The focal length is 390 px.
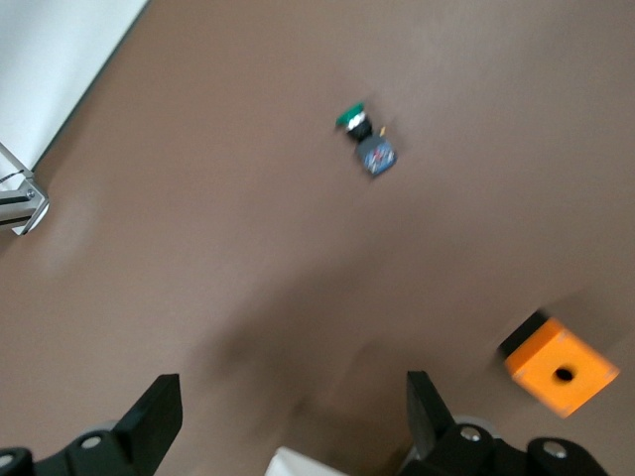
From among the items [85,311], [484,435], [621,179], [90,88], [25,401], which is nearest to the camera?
[484,435]

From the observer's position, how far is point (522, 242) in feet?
1.496

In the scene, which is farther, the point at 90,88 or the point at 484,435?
the point at 90,88

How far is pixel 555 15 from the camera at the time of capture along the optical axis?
1.301ft

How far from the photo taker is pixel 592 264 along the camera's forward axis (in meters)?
0.449

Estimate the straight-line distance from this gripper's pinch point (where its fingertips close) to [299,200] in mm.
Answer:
342

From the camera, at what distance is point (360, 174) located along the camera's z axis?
467 millimetres

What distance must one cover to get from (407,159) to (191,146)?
27.2cm

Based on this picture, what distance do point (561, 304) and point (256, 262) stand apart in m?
0.387

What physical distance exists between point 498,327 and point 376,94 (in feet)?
1.069

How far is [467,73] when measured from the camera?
42.3 cm

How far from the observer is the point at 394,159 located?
1.420 feet

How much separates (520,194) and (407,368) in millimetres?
264

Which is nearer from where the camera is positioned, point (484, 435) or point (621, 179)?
point (484, 435)

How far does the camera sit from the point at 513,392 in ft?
1.643

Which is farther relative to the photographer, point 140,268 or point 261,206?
point 140,268

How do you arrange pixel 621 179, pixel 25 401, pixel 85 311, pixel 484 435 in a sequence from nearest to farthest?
1. pixel 484 435
2. pixel 621 179
3. pixel 85 311
4. pixel 25 401

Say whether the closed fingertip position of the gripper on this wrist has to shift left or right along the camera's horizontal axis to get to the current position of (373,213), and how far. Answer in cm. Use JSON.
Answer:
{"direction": "right", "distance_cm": 7.7}

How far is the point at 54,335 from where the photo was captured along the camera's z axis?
0.596 meters

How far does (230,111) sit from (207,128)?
37mm

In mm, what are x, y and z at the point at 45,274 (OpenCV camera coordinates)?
(-413, 52, 572)

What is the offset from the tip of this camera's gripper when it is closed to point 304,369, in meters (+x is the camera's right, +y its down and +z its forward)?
(-0.012, 0.124, 0.380)

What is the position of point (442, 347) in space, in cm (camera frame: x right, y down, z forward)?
(16.1, 14.2, 50.3)

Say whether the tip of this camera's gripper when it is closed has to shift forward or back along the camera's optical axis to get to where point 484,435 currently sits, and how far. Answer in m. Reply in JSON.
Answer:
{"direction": "back", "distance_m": 0.063}

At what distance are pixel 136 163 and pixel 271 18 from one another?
0.832 feet

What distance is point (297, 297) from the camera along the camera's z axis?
520 mm

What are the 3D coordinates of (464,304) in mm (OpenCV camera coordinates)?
(184, 83, 485)
